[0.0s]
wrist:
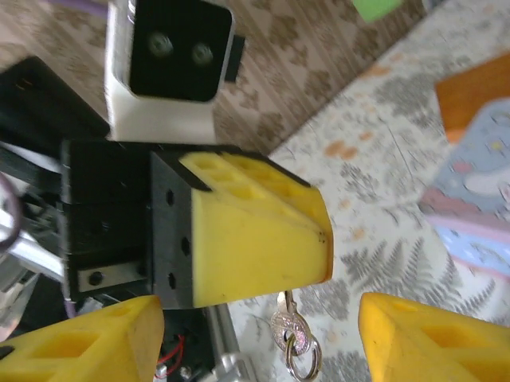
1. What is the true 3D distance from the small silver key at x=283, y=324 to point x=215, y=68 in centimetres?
11 centimetres.
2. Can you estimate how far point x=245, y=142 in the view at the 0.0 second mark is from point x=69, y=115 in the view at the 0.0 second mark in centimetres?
55 centimetres.
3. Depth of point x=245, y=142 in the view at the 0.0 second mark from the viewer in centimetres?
71 centimetres.
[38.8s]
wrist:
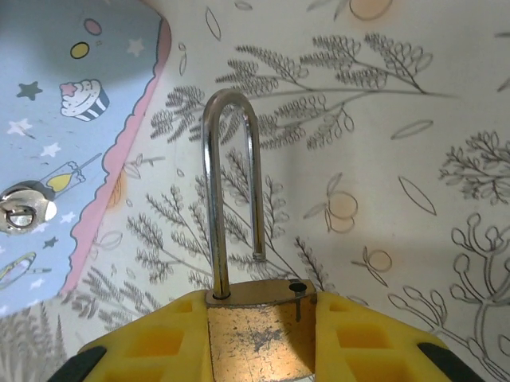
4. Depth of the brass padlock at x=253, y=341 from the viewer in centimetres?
8 centimetres.
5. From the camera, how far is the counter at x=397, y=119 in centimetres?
9 centimetres.
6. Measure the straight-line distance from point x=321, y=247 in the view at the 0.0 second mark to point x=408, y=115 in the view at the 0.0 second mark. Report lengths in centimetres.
44 centimetres.
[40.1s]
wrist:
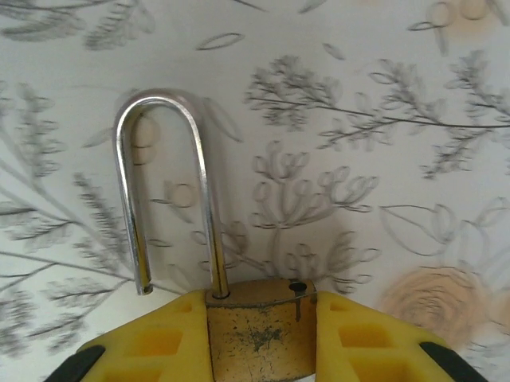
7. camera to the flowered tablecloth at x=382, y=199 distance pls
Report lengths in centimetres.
9 centimetres.
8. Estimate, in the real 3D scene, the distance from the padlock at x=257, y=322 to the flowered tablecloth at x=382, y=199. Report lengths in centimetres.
5 centimetres.
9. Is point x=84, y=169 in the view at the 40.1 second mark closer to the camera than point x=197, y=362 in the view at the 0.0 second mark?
Yes.
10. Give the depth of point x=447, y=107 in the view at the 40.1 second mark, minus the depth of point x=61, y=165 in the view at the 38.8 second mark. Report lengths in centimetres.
-4 centimetres.
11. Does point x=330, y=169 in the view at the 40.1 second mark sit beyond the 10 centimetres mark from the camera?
No.
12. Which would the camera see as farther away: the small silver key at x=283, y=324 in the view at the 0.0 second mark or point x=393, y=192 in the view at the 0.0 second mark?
Point x=393, y=192 in the view at the 0.0 second mark.
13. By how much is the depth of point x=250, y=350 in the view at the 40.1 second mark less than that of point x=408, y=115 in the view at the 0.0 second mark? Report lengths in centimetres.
37 centimetres.
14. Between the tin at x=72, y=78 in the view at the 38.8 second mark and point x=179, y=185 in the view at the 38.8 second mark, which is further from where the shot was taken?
Point x=179, y=185 in the view at the 38.8 second mark.
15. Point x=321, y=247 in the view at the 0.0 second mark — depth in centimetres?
8 centimetres.
